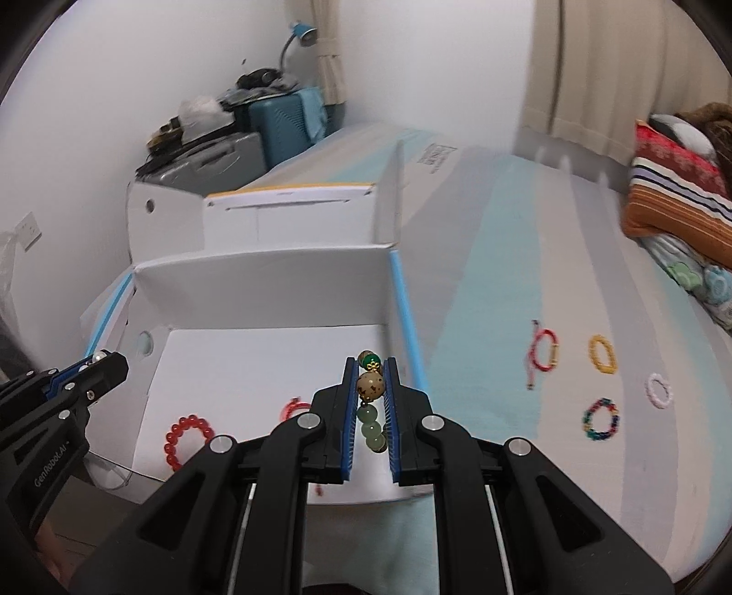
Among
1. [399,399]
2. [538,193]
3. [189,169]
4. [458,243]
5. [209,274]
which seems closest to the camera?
[399,399]

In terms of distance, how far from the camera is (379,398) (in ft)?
0.349

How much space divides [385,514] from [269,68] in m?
1.334

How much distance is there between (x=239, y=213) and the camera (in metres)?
0.462

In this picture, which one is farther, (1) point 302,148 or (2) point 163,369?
(1) point 302,148

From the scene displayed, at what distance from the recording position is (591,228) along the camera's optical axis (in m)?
0.617

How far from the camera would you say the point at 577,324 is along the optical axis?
1.193 feet

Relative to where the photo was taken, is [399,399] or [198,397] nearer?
[399,399]

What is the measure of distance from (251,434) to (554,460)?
1.067ft

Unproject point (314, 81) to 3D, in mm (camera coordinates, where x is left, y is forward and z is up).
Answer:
(270, 961, 966)

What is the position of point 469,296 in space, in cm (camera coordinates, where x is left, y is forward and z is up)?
(-14.1, 40.4, 0.3)

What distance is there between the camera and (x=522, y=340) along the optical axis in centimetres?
34.0

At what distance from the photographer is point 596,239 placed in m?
0.582

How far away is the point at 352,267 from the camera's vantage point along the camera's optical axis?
0.293 metres

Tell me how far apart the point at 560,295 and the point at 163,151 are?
1.100 metres

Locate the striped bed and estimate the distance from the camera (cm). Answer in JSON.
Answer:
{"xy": [480, 237], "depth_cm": 53.9}

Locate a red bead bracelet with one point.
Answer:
(188, 439)

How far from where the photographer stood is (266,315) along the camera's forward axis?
13.02 inches

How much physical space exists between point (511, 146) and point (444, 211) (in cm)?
69.1
